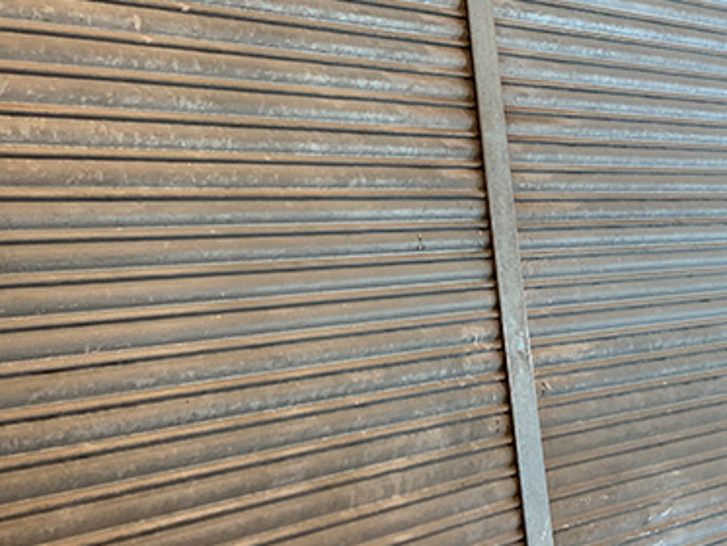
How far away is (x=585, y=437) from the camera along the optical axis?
2.66 metres

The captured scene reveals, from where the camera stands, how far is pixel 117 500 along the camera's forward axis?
73.1 inches

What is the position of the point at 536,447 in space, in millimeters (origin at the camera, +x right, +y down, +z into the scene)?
(436, 436, 2518)

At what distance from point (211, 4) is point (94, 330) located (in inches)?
27.5

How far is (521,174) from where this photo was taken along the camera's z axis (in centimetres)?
262

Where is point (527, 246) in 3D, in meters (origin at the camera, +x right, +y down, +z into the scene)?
(0.43, -0.07, 2.61)

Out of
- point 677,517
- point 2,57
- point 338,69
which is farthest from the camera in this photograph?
point 677,517

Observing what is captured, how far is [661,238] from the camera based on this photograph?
2.95 meters

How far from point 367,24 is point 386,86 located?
15cm

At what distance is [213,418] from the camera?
2.00 metres

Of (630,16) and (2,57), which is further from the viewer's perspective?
(630,16)

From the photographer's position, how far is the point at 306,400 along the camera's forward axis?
2.14m

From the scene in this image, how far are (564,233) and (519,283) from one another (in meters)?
0.25

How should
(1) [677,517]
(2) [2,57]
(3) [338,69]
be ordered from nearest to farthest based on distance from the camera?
(2) [2,57], (3) [338,69], (1) [677,517]

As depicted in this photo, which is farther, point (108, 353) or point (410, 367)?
point (410, 367)

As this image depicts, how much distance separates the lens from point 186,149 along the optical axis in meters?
2.01

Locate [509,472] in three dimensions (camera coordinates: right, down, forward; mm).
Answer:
(358, 486, 2457)

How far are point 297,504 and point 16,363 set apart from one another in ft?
2.08

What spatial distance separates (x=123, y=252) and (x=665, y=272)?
169cm

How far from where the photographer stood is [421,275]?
7.77 ft

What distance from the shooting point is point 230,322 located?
2.04 m

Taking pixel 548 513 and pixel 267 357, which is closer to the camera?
pixel 267 357

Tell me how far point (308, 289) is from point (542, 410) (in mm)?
772
